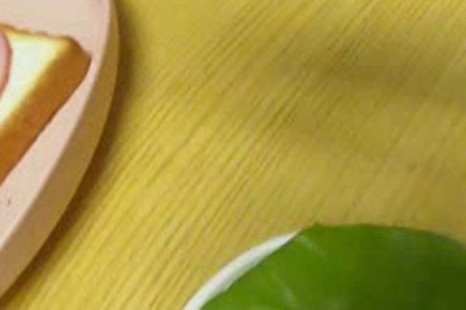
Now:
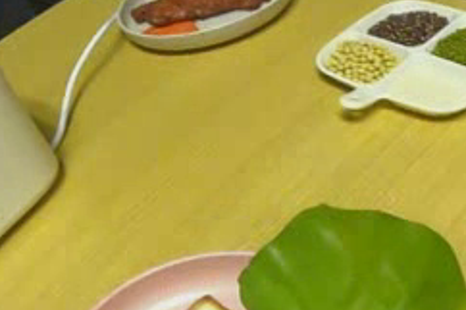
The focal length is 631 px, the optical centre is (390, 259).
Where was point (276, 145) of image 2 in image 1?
out of view
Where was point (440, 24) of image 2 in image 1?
out of view
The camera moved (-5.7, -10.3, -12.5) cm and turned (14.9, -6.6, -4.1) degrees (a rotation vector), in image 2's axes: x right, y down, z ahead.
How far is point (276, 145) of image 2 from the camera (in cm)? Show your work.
Same point in image 1: out of view, so can't triangulate
Depth by eye ≈ 49.5 cm
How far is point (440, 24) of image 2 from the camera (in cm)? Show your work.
Same point in image 1: out of view, so can't triangulate
Depth by eye ≈ 57.4 cm
